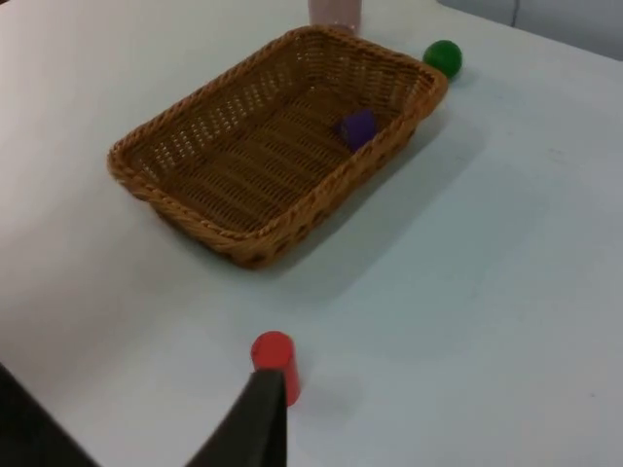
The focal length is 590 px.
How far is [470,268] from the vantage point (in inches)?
19.62

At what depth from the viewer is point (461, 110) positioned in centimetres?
64.3

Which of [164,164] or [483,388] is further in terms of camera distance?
[164,164]

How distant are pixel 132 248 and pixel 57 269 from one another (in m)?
0.07

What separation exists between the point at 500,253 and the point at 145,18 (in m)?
0.59

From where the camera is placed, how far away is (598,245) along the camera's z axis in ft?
1.66

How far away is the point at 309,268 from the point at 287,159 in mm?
140

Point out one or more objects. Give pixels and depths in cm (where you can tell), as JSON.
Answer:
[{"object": "block", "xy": [357, 127], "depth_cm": 58.1}, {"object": "small red cylinder", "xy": [274, 363]}, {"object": "basket", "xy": [196, 208]}]

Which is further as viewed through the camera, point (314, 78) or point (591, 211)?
point (314, 78)

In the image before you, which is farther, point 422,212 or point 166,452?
point 422,212

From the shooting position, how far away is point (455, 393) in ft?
1.39

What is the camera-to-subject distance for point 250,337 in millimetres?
465

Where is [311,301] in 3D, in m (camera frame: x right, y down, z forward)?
(0.001, 0.041, 0.484)

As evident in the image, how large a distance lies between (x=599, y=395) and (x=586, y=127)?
12.19 inches

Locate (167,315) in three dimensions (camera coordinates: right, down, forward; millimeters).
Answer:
(-116, 53, 483)

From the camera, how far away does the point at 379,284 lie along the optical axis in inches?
19.37

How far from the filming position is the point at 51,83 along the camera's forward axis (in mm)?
724

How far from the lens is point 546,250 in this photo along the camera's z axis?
0.51 metres
